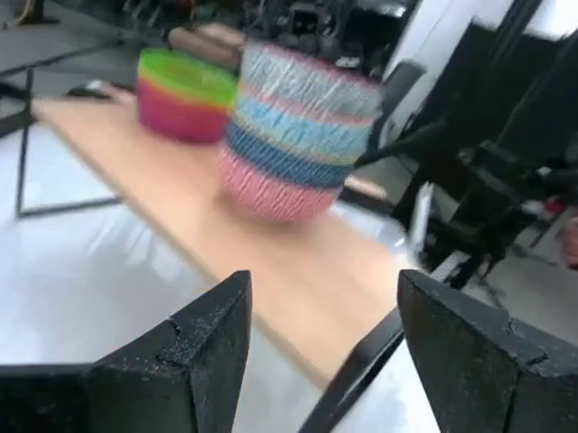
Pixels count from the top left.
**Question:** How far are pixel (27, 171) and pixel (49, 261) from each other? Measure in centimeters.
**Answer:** 19.1 centimeters

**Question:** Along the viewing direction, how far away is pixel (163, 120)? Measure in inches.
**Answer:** 15.5 inches

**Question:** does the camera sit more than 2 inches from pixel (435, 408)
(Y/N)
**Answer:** Y

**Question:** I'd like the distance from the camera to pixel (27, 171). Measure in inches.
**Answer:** 20.9 inches

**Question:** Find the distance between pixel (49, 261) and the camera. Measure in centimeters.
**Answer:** 41.3 centimeters

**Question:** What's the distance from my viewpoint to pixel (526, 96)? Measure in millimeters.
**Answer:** 3034 millimeters

